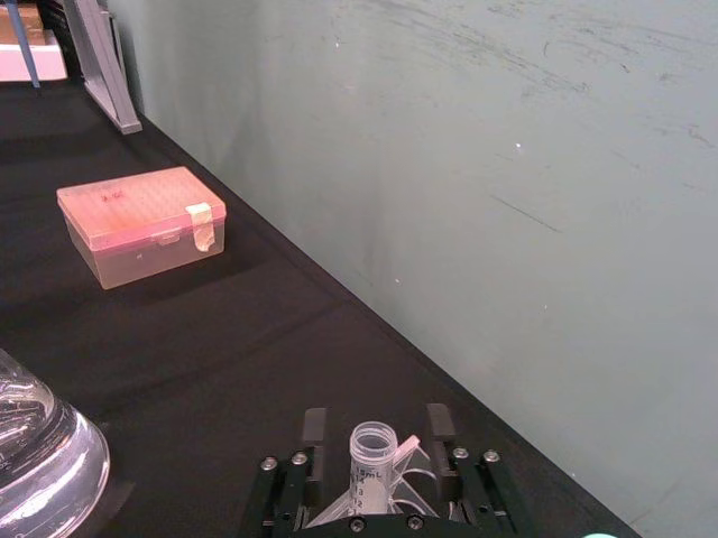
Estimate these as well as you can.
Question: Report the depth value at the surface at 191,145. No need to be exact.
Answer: 1.36 meters.

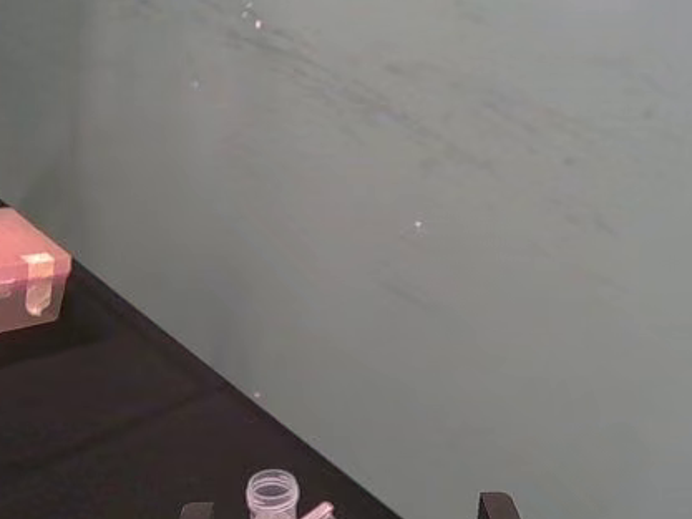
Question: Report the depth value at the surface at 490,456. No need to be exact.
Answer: 0.77 meters.

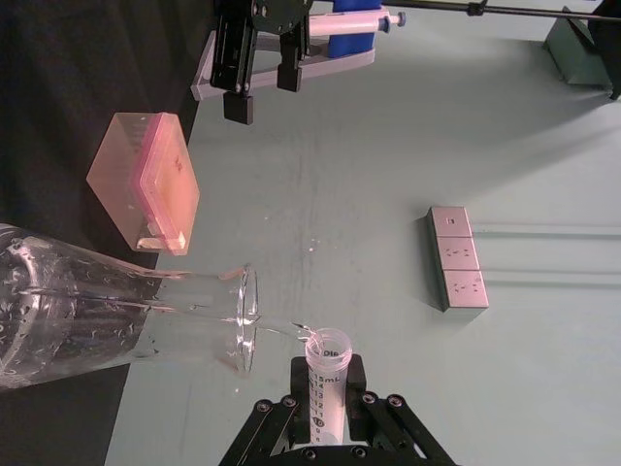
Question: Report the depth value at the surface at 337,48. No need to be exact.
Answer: 0.56 meters.

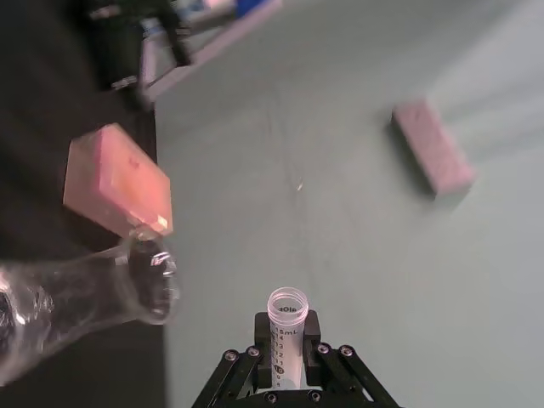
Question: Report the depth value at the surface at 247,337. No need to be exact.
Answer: 0.74 meters.

